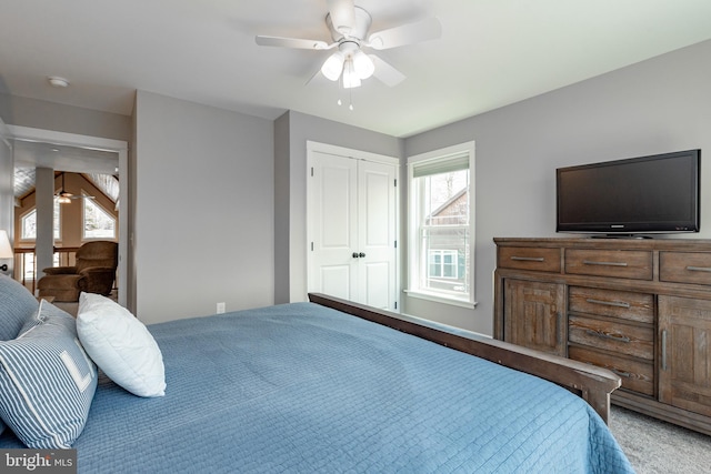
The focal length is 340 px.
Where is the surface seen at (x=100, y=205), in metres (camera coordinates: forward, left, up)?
(9.75, 7.33, 0.89)

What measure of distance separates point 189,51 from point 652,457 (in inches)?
147

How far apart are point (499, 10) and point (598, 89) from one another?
1.42 metres

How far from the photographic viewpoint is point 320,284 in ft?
12.2

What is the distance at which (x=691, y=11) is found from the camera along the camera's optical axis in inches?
77.5

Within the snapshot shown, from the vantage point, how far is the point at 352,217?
4.01 m

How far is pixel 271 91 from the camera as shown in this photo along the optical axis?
3.08 meters

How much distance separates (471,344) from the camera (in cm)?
147

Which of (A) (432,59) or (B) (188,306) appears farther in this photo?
(B) (188,306)

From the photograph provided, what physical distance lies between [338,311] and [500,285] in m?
1.43

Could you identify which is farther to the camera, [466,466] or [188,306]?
[188,306]

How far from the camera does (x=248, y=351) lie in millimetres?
1429

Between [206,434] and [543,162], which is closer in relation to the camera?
[206,434]

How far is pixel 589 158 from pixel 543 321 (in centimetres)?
144

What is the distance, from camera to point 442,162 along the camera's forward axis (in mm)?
4090

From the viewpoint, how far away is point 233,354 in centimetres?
139

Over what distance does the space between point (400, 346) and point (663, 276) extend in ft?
5.66

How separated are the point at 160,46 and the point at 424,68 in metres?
1.91

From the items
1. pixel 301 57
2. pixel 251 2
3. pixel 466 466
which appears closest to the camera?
pixel 466 466

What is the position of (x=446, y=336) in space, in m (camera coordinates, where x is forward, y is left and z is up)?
(1.57, -0.42, -0.46)

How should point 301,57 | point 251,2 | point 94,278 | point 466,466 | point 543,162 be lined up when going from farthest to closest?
point 94,278 > point 543,162 > point 301,57 > point 251,2 > point 466,466

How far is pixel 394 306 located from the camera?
4430 millimetres

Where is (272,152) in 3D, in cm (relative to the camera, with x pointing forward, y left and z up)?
(385, 94, 96)
